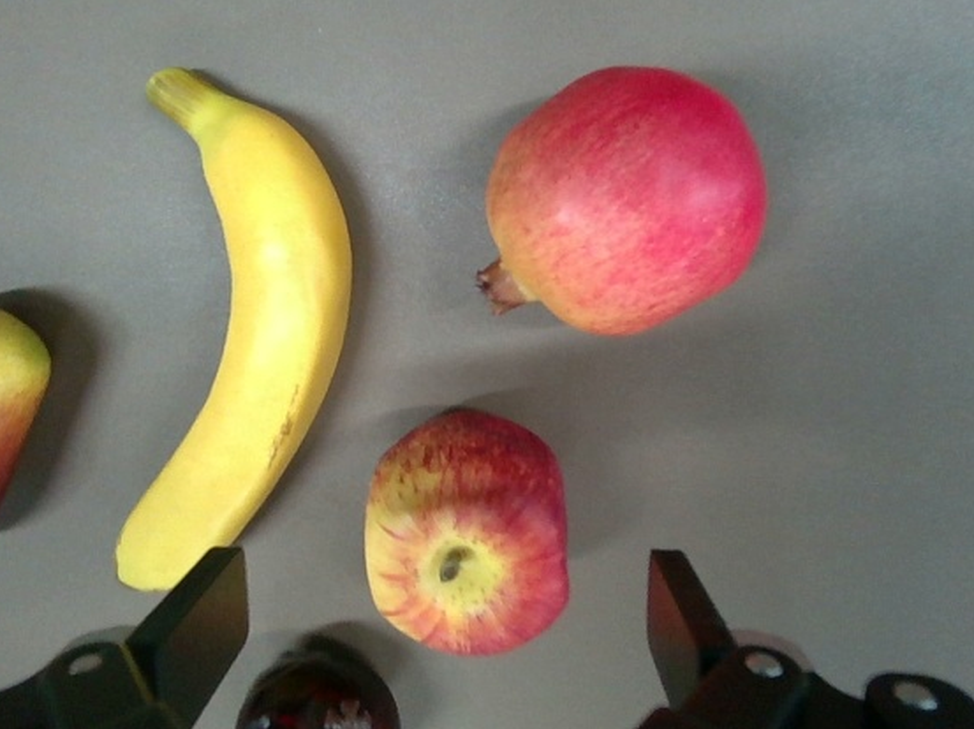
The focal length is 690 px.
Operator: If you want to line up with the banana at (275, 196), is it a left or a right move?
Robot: Left
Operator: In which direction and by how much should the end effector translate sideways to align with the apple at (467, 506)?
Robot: Right: 0.004 m
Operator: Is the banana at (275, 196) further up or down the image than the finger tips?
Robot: Up
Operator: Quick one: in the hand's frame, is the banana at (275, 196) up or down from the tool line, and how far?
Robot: Up: 0.099 m
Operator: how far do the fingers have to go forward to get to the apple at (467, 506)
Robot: Approximately 0.034 m
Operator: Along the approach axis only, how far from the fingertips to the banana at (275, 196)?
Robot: Approximately 0.057 m
